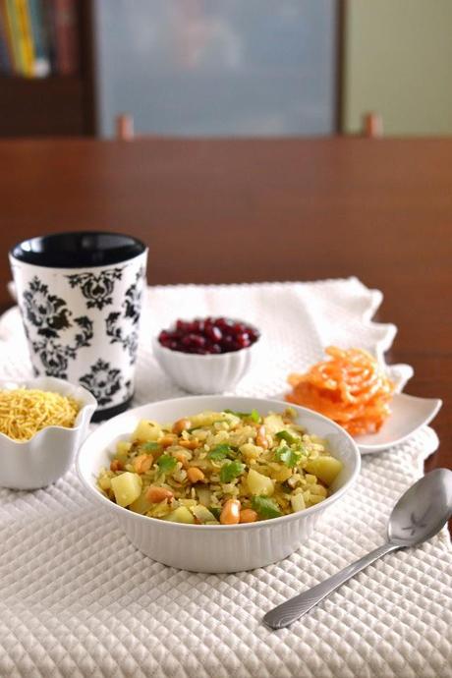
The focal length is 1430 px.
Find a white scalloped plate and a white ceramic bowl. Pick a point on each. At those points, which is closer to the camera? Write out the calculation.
White scalloped plate: at (400, 423), depth ≈ 95.4 cm
White ceramic bowl: at (204, 536), depth ≈ 80.0 cm
Comparison: 80.0 < 95.4
Answer: white ceramic bowl
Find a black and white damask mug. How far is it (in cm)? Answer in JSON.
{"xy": [83, 310], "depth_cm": 96.8}
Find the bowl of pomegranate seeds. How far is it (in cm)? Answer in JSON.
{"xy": [206, 353], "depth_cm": 101.8}
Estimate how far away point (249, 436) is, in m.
0.870
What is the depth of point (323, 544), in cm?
84.6
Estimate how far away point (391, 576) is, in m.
0.816
